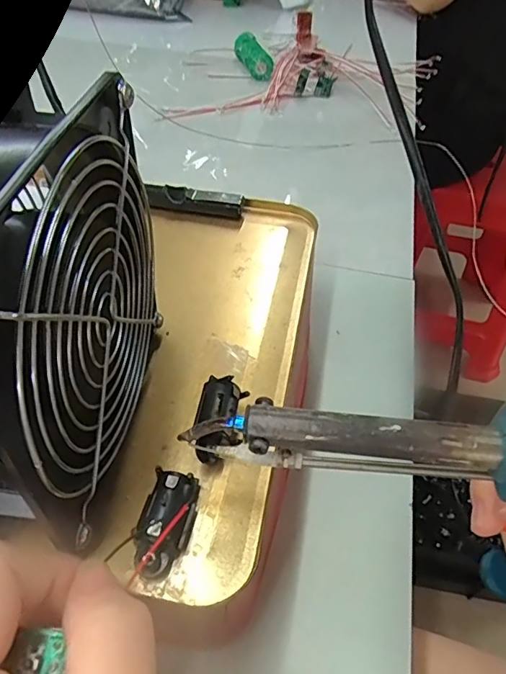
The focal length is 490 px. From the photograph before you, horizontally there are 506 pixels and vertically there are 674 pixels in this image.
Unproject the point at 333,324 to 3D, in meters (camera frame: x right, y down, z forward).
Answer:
(0.055, -0.009, 0.337)

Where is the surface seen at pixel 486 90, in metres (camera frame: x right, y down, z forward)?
(0.427, -0.450, 0.902)

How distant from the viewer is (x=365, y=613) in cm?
22.1

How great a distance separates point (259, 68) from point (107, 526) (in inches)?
22.98

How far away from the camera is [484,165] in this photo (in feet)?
3.522

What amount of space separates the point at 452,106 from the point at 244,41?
51.9 cm

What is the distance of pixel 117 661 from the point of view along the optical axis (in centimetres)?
11.7

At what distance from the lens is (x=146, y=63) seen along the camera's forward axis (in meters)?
0.797

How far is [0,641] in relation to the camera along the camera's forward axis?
0.116 metres

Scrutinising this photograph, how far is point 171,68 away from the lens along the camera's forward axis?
0.805m

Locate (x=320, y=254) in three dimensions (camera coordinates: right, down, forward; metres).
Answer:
(0.058, -0.071, 0.423)

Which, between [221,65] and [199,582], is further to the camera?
[221,65]

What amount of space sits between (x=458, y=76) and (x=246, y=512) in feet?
3.213

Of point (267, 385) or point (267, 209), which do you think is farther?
point (267, 209)

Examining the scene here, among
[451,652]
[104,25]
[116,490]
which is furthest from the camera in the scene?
[104,25]

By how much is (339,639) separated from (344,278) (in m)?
0.237

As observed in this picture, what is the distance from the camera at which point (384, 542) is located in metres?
0.231

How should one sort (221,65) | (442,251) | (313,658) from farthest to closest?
(221,65) → (442,251) → (313,658)

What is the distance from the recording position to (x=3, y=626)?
0.390 feet

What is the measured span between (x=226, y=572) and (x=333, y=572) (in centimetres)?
8.0

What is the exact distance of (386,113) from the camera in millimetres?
537

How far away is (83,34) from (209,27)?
0.197 m

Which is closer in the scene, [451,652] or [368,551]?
[368,551]
